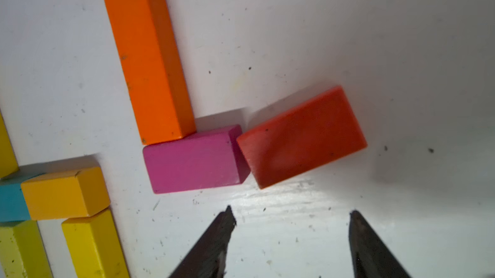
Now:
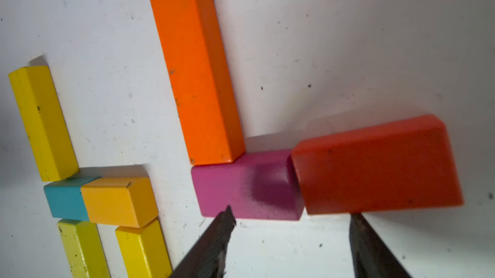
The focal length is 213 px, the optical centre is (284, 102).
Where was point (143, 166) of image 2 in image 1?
[94, 156]
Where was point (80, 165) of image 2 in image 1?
[20, 163]
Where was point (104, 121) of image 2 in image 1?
[50, 113]
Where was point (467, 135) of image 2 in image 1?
[366, 102]
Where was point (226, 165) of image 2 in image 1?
[177, 141]
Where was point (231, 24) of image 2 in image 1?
[180, 16]
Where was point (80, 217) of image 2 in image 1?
[20, 216]
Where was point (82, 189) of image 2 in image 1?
[22, 185]
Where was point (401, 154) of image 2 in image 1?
[316, 116]
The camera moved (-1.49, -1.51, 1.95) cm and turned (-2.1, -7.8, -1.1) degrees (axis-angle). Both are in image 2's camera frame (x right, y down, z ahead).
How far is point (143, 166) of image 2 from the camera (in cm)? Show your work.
Match in image 1: (94, 156)
Lens distortion: small
With the camera's turn undone = (94, 156) rotated by (2.1, 7.8, 1.1) degrees = (141, 140)
Disparity in y = 140 - 166 = -26 px
Pixels from centre = 140 - 102 = 38 px
Depth = (focal length · move down - pixels from centre · move ahead) / disparity = (213 · (-1.51) - 38 · 1.95) / (-26) = (-321.63 - 74.1) / (-26) = -395.73 / (-26) = 15.2 cm
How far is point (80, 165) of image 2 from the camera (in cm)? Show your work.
Match in image 1: (20, 163)
Lens distortion: small
With the camera's turn undone = (20, 163) rotated by (2.1, 7.8, 1.1) degrees = (84, 143)
Disparity in y = 143 - 165 = -22 px
Pixels from centre = 143 - 102 = 41 px
Depth = (focal length · move down - pixels from centre · move ahead) / disparity = (213 · (-1.51) - 41 · 1.95) / (-22) = (-321.63 - 79.95) / (-22) = -401.58 / (-22) = 18.3 cm
